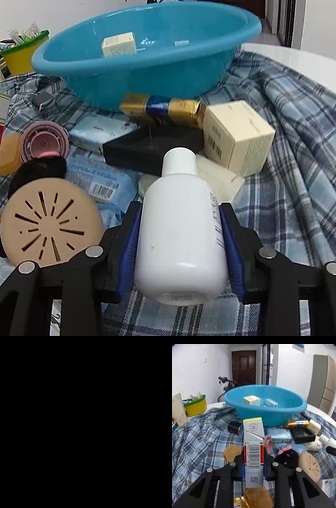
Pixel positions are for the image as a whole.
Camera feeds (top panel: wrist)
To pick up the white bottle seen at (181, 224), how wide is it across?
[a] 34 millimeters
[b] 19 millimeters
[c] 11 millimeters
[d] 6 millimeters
a
